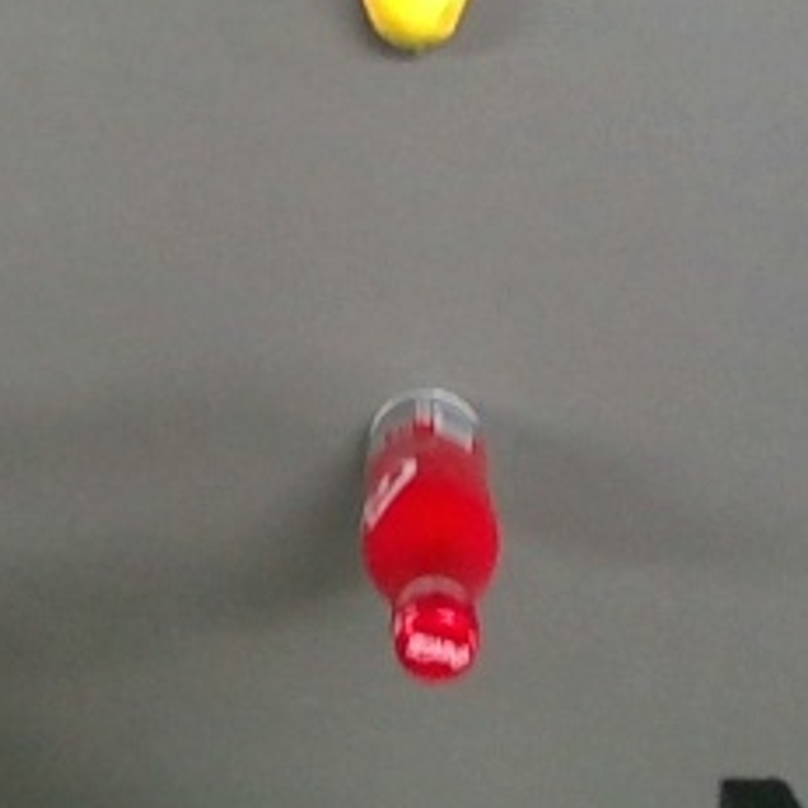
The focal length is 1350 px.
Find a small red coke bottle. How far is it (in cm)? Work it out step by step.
Location: (431, 519)
Endpoints: (362, 535), (498, 535)
Apparent span = 498 - 362 = 136 px
Physical span ~ 5.0 cm
Distance = focal length * physical span / apparent span = 1350 * 5.0 / 136 = 49.6 cm
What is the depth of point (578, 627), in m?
0.638
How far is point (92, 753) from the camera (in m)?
0.654
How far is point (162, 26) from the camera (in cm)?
56.1
